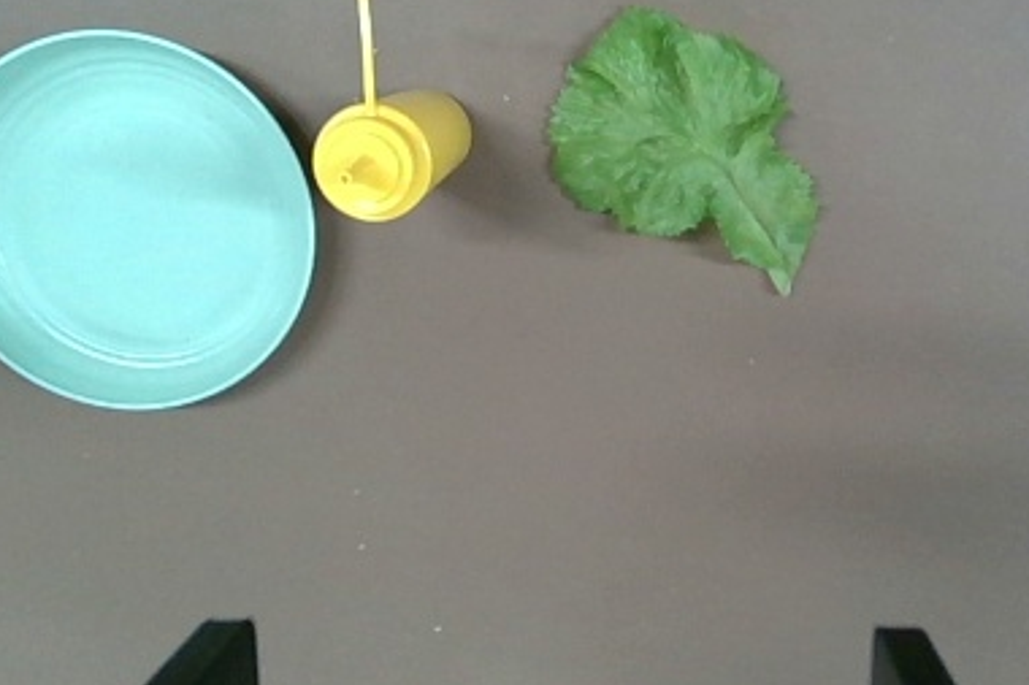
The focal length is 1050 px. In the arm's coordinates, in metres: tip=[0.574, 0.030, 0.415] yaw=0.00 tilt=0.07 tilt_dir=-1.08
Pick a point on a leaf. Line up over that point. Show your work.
Leaf: pixel (670, 109)
Spot straight below the gripper: (590, 248)
Offset right in the picture ≈ 0.042 m
Offset up in the picture ≈ 0.074 m
Picture right, in the arm's axes = (cos(yaw), sin(yaw)) = (cos(0.00), sin(0.00)) = (1.000, 0.000)
Picture up, in the arm's axes = (-sin(yaw), cos(yaw)) = (0.000, 1.000)
Move = offset right · picture right + offset up · picture up = 0.042 · (1.000, 0.000) + 0.074 · (0.000, 1.000) = (0.042, 0.074) m
Goal = tip + move = (0.574, 0.030) + (0.042, 0.074) = (0.616, 0.104) m
Length of the move = √(0.042² + 0.074²) = 0.085 m
Lined up to begin with (within 0.02 m)? 0.085 ≥ 0.02, so no
